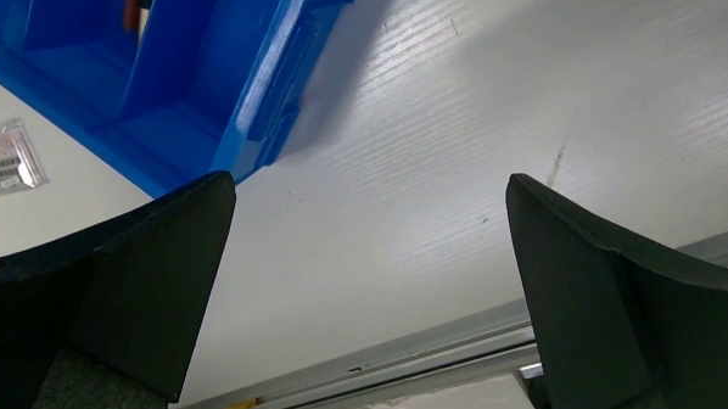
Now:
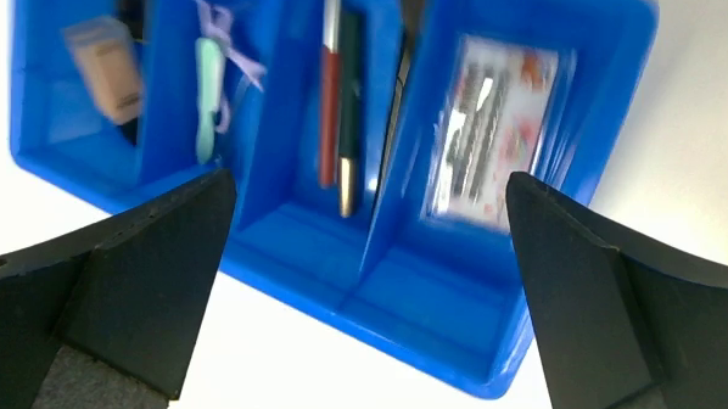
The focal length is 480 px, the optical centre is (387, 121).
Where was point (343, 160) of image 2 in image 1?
[143, 9]
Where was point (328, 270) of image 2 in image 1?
[99, 102]
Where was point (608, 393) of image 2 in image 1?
on the gripper
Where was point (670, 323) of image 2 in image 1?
on the gripper
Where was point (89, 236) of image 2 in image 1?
on the gripper
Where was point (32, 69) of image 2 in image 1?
out of view
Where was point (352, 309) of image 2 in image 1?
[102, 135]
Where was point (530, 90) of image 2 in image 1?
out of view
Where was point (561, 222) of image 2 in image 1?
on the gripper
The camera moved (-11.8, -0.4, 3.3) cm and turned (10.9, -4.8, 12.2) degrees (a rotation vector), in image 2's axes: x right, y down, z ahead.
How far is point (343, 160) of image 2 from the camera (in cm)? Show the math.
Match in image 1: (143, 9)
Lens distortion: small
Corrected for the turn = (143, 9) rotated by (-10.9, 4.8, -12.2) degrees = (187, 151)
Disparity in x = 187 - 343 = -156 px
Pixels from centre = 187 - 387 = -200 px
Depth = (focal length * move right - pixels from centre * move ahead) / disparity = (480 * (-11.8) - (-200) * 3.3) / (-156) = (-5664 - (-660)) / (-156) = -5004 / (-156) = 32.1 cm
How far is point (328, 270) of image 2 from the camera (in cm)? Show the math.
Match in image 1: (99, 102)
Lens distortion: small
Corrected for the turn = (99, 102) rotated by (-10.9, 4.8, -12.2) degrees = (157, 248)
Disparity in x = 157 - 328 = -171 px
Pixels from centre = 157 - 387 = -230 px
Depth = (focal length * move right - pixels from centre * move ahead) / disparity = (480 * (-11.8) - (-230) * 3.3) / (-171) = (-5664 - (-759)) / (-171) = -4905 / (-171) = 28.7 cm
